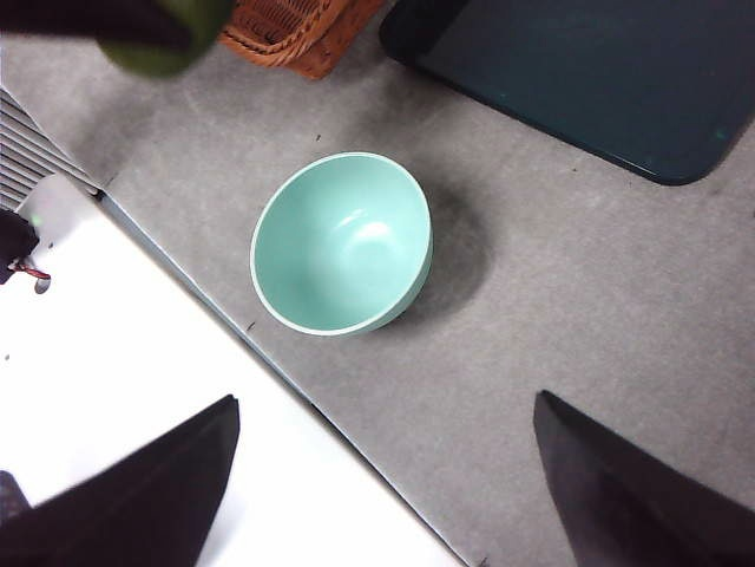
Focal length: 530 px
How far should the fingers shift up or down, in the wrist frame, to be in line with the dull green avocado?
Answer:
7.6cm up
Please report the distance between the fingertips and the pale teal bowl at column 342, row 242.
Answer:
26.9cm
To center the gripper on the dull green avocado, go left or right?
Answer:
left
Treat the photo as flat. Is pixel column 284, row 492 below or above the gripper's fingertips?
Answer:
below
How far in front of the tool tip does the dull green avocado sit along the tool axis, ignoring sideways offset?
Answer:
10.9cm
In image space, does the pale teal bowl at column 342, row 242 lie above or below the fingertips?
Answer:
above
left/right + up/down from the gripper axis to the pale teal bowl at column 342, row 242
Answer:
3.2cm left; 4.0cm down
